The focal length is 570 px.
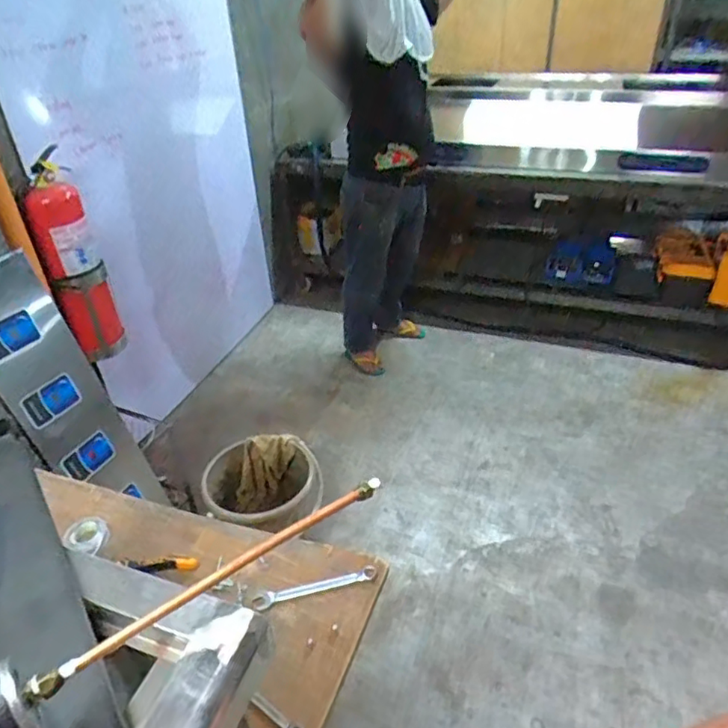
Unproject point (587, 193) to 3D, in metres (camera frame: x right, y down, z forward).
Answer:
(0.889, -0.679, 2.259)

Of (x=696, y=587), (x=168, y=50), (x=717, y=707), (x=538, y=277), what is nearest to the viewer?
(x=717, y=707)

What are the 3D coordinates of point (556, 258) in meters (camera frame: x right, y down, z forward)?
(0.910, -0.500, 2.688)

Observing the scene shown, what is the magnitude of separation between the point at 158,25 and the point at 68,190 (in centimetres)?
71.9

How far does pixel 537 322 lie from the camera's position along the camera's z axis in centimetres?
255.0

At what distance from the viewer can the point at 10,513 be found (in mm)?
533

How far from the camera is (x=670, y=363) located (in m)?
2.356

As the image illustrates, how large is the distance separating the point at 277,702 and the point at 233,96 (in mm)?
2222

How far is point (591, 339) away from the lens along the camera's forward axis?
8.121 feet

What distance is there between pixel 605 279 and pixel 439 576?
1.531 metres

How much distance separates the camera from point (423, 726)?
1.310m

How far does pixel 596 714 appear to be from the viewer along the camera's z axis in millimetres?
1310

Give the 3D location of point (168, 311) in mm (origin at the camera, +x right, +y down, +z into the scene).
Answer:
(-736, -199, 2142)

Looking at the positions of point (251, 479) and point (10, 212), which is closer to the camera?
point (10, 212)

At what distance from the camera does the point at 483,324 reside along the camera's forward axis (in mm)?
2616

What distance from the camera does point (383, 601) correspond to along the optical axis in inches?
61.48

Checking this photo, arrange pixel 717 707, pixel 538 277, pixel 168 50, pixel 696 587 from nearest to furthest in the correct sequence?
pixel 717 707, pixel 696 587, pixel 168 50, pixel 538 277

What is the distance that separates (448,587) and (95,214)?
4.946 ft

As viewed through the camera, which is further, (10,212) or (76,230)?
(76,230)

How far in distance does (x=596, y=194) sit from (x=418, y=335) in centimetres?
92.7

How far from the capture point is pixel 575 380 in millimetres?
2254

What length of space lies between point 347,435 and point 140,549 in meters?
1.205

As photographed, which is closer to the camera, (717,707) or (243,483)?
(717,707)
